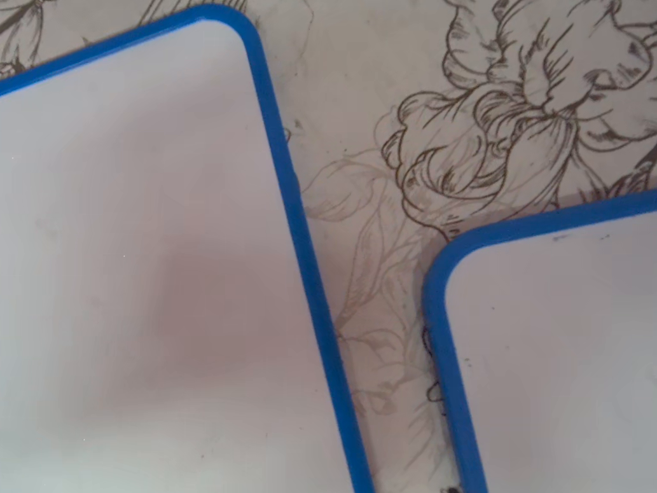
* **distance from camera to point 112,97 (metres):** 0.151
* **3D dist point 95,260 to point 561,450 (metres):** 0.154
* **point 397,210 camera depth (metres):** 0.146
